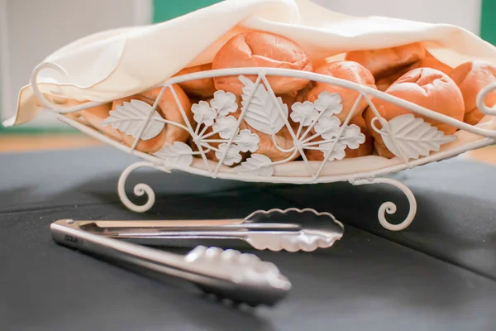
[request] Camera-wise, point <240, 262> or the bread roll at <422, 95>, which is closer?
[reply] point <240, 262>
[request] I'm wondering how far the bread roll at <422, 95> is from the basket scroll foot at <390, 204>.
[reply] about 9.8 cm
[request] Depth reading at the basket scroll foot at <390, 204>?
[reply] about 58.7 cm
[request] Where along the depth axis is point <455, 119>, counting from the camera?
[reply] about 55.7 cm
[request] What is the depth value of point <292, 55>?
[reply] about 58.5 cm
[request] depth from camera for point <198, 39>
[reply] about 59.7 cm
